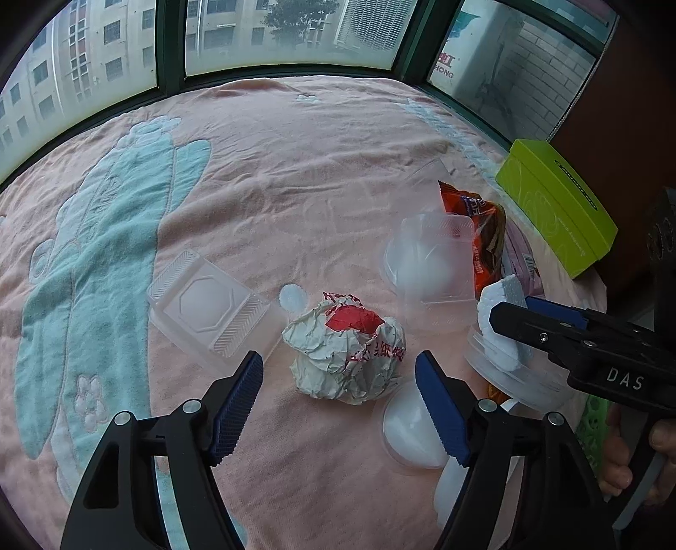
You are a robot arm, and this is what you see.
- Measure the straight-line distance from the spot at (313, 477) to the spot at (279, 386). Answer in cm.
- 6cm
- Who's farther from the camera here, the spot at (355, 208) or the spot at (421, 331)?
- The spot at (355, 208)
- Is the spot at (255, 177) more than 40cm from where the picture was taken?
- No
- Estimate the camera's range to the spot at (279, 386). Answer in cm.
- 14cm
